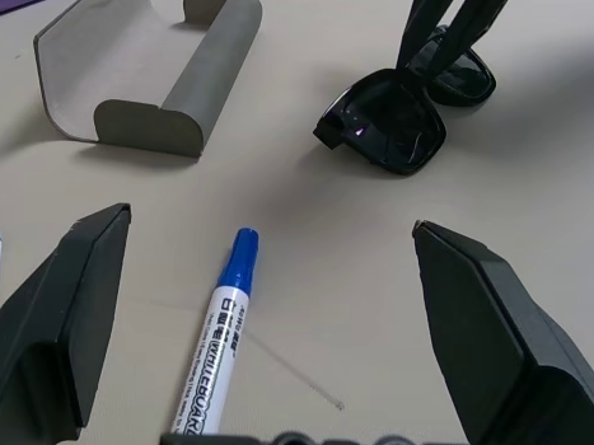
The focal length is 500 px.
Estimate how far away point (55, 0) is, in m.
0.408
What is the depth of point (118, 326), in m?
0.194
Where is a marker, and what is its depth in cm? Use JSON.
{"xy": [197, 417], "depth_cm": 15.8}
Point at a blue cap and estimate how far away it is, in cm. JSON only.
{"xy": [237, 275], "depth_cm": 19.6}
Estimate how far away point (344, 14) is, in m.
0.388
